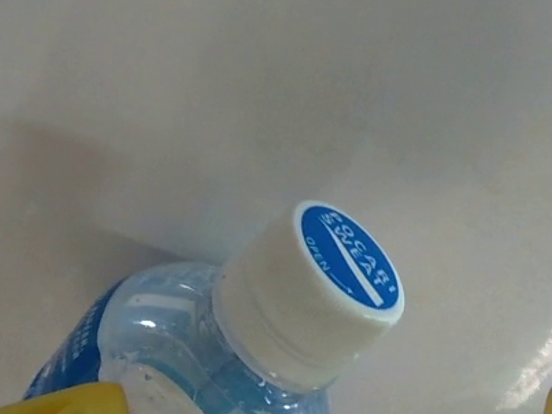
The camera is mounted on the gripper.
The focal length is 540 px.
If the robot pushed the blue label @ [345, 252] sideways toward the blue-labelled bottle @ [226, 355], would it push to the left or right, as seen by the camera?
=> left
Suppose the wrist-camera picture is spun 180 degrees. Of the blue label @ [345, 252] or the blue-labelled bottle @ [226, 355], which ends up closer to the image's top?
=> the blue-labelled bottle
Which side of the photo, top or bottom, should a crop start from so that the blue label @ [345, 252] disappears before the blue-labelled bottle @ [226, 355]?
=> top
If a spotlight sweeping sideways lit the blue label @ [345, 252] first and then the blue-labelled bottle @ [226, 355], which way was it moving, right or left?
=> left
